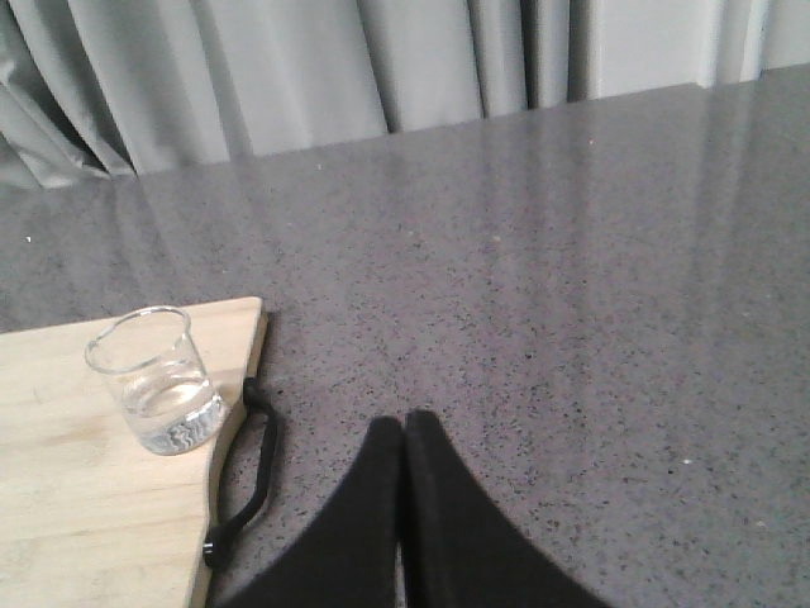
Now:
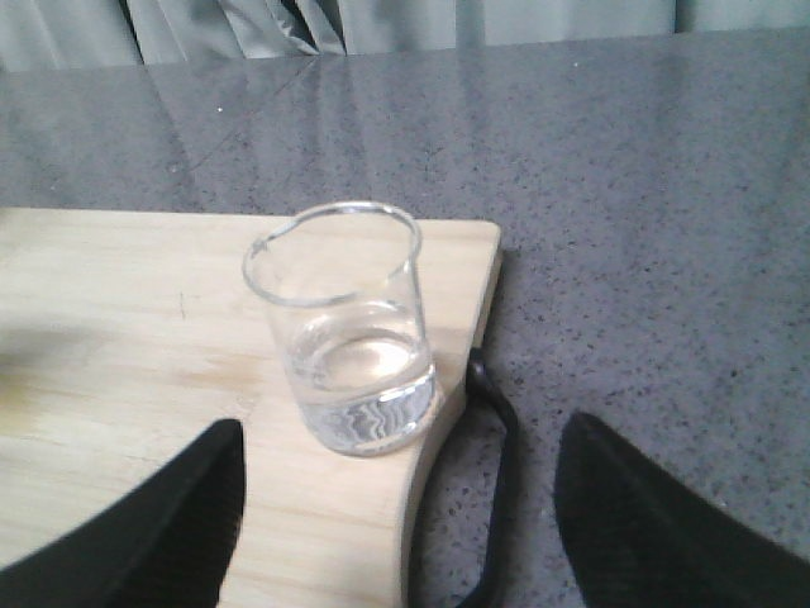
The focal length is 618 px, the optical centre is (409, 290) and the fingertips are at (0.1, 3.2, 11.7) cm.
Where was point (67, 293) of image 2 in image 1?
out of view
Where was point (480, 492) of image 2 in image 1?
[257, 457]
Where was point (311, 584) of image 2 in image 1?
[158, 521]
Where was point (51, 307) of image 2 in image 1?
out of view
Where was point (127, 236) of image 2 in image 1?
out of view
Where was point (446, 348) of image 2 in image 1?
[228, 381]
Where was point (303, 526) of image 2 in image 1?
[149, 496]
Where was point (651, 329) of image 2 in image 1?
[357, 344]
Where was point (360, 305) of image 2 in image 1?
[161, 366]
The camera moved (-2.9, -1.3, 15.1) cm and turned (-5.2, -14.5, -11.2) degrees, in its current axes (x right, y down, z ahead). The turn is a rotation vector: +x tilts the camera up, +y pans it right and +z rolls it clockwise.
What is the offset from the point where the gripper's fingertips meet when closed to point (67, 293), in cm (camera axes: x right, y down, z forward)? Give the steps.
Match in image 1: out of view, so can't triangulate
Estimated depth ≈ 27.8 cm
Right of the camera ≈ -15.2 cm
Down from the camera ≈ 0.1 cm
Offset = (right, down, depth) - fingertips = (-15.2, 0.1, 27.8) - (0.1, 3.2, 11.7) = (-15.3, -3.1, 16.1) cm
Would closing now pinch that exact spot? no
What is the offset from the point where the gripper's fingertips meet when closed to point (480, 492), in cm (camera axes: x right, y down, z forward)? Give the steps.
Match in image 1: (257, 457)
Lens distortion: small
With the camera's turn undone = (257, 457) rotated by (5.2, 14.5, 11.2) degrees = (394, 378)
Shift in y = 378 - 492 = -114 px
Pixels from centre = 378 - 290 = 88 px
Depth = (focal length · move down - pixels from centre · move ahead) / shift = (618 · (-1.3) - 88 · 15.1) / (-114) = (-803.4 - 1328.8) / (-114) = -2132.2 / (-114) = 18.7 cm
Right of the camera = (x - centre x) · depth / focal length = (480 - 409) · 18.7 / 618 = 2.1 cm
Down from the camera = (y - centre y) · depth / focal length = (492 - 290) · 18.7 / 618 = 6.1 cm
Offset = (right, down, depth) - fingertips = (2.1, 6.1, 18.7) - (0.1, 3.2, 11.7) = (2.0, 2.9, 7.0) cm
Would closing now pinch that exact spot? no
